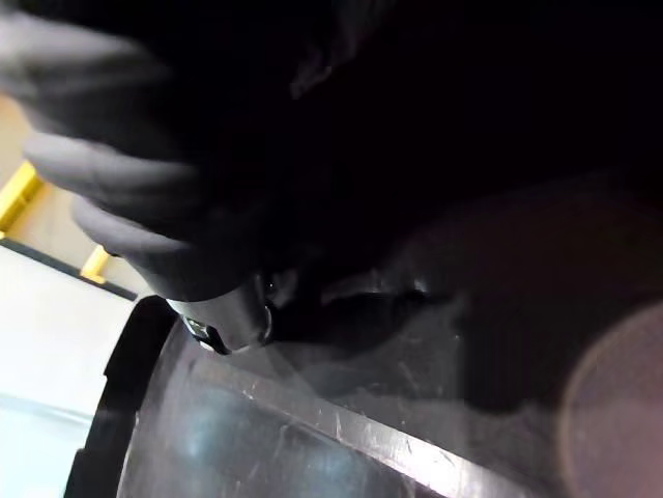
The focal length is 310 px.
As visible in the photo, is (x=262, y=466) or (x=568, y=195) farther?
(x=262, y=466)

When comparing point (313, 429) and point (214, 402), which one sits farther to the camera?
point (214, 402)

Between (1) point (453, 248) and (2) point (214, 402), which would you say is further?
(2) point (214, 402)

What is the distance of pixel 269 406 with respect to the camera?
9.0 cm

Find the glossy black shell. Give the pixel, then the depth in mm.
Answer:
(310,436), 82 mm

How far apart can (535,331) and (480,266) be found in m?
0.016

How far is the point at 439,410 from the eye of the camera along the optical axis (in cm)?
6.2

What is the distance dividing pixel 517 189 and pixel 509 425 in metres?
0.046

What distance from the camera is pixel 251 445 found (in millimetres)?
93

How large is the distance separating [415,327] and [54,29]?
75 mm

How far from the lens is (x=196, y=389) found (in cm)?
12.0

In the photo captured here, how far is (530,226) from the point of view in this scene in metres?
0.063

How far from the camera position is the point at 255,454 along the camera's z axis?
9.0 centimetres

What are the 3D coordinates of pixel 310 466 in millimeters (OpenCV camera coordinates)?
(-3, 51, 78)

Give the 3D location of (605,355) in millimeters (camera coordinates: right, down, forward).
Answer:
(45, 15, 49)

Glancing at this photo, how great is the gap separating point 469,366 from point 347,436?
0.107 feet

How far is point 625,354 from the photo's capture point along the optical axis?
0.157ft

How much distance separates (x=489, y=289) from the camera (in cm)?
6.4
